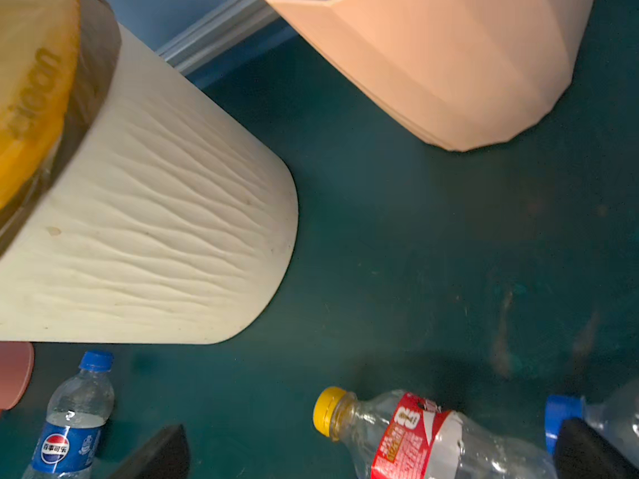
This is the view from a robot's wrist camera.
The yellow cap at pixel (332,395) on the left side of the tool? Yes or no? Yes.
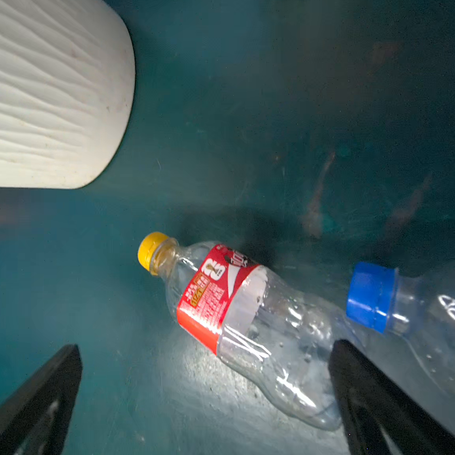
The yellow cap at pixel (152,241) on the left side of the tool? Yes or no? Yes.
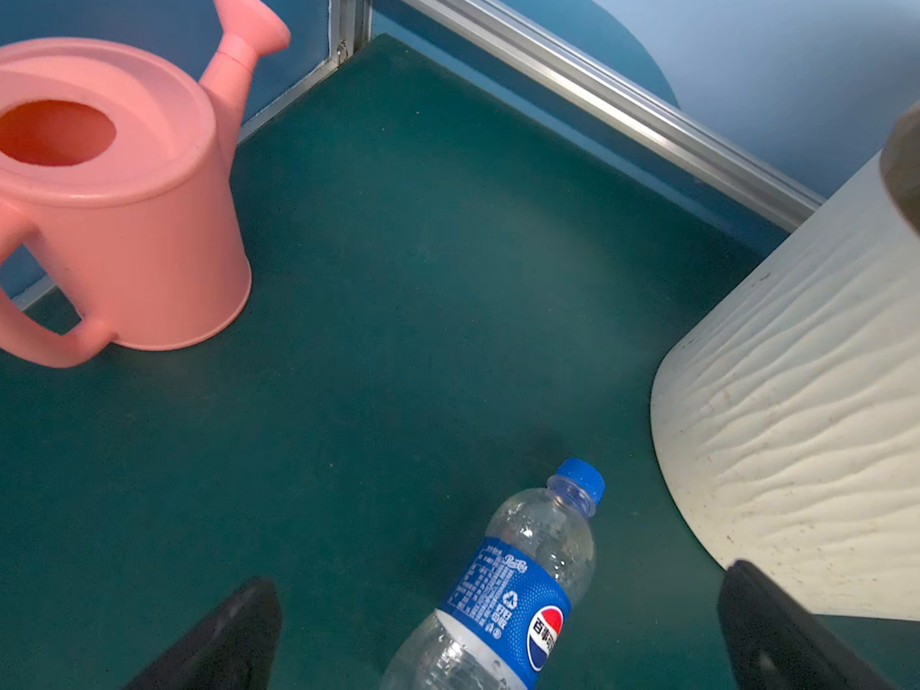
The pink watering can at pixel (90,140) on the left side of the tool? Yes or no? Yes.
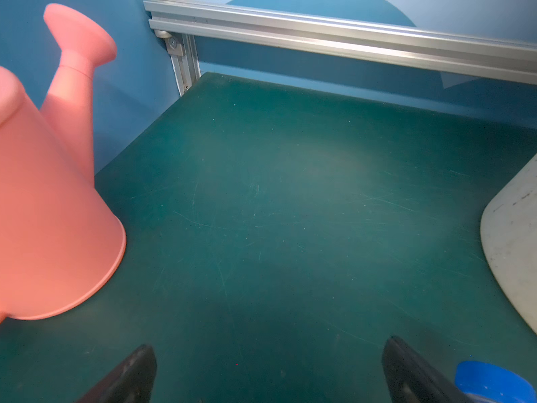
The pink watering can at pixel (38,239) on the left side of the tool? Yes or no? Yes.
